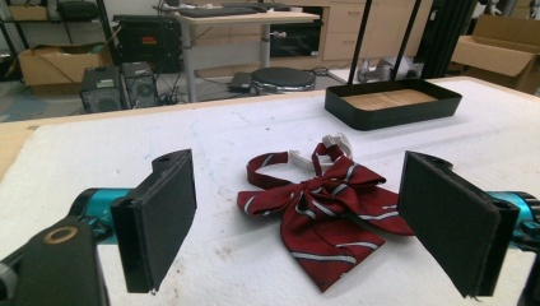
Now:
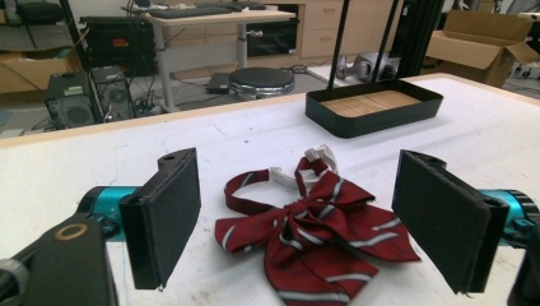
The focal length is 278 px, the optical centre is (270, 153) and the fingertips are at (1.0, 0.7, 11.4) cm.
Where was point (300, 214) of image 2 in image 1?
[315, 190]
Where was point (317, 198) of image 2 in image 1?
[332, 177]
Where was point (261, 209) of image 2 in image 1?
[280, 184]
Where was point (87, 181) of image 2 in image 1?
[124, 155]
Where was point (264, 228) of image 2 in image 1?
[281, 199]
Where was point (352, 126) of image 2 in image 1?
[369, 120]
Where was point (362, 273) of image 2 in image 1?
[369, 242]
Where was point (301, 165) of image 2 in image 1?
[318, 149]
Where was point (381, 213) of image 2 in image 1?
[390, 195]
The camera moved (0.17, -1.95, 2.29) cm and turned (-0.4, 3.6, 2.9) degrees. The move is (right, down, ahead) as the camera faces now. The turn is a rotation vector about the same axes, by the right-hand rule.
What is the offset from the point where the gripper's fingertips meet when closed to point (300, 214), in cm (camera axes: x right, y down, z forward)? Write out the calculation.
Same point in image 1: (315, 190)
Lens distortion: small
Corrected for the turn = (315, 190) rotated by (0.4, -3.6, -2.9) degrees = (299, 186)
Disparity in y = 186 - 214 = -28 px
Pixels from centre = 186 - 153 = 33 px
Depth = (focal length * move down - pixels from centre * move ahead) / disparity = (278 * (-1.95) - 33 * 2.29) / (-28) = (-542.1 - 75.57) / (-28) = -617.67 / (-28) = 22.1 cm
Right of the camera = (x - centre x) * depth / focal length = (300 - 270) * 22.1 / 278 = 2.4 cm
Down from the camera = (y - centre y) * depth / focal length = (214 - 153) * 22.1 / 278 = 4.8 cm
From the fingertips = (right, down, depth) - fingertips = (2.4, 4.8, 22.1) - (1.0, 0.7, 11.4) = (1.4, 4.1, 10.7) cm
Between the fingers? no
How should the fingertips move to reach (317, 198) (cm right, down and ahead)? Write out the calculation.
Same point in image 1: (332, 177)
Lens distortion: small
Corrected for the turn = (332, 177) rotated by (0.4, -3.6, -2.9) degrees = (315, 172)
Disparity in y = 172 - 198 = -26 px
Pixels from centre = 172 - 153 = 19 px
Depth = (focal length * move down - pixels from centre * move ahead) / disparity = (278 * (-1.95) - 19 * 2.29) / (-26) = (-542.1 - 43.51) / (-26) = -585.61 / (-26) = 22.5 cm
Right of the camera = (x - centre x) * depth / focal length = (317 - 270) * 22.5 / 278 = 3.8 cm
Down from the camera = (y - centre y) * depth / focal length = (198 - 153) * 22.5 / 278 = 3.6 cm
From the fingertips = (right, down, depth) - fingertips = (3.8, 3.6, 22.5) - (1.0, 0.7, 11.4) = (2.8, 2.9, 11.1) cm
Between the fingers? no
